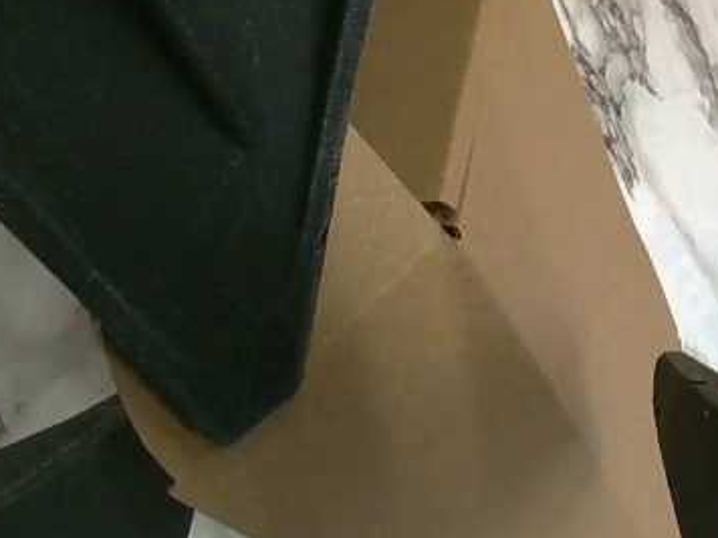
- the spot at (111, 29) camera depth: 8 cm
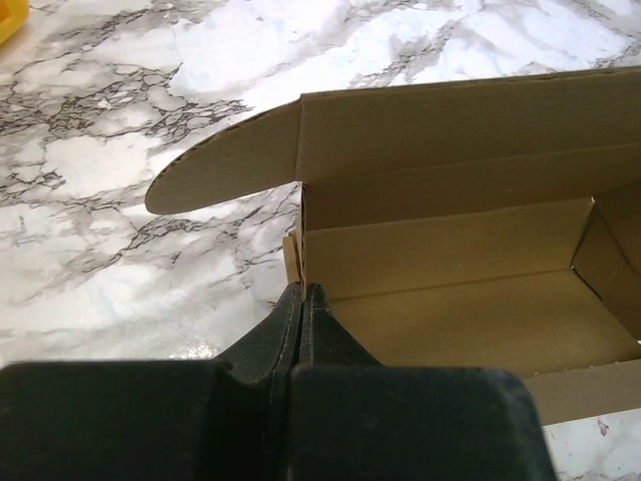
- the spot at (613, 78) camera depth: 11 cm
